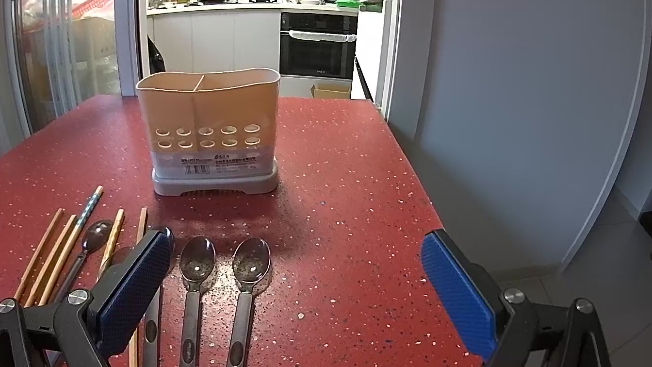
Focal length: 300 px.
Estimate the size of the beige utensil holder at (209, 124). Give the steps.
True size ≈ 13.7 cm
Edges: (207, 73), (210, 188)
Size in pixels = √((210 − 207)² + (188 − 73)²) = 115 px
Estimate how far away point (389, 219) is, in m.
0.312
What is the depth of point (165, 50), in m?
2.138
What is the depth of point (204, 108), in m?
0.291
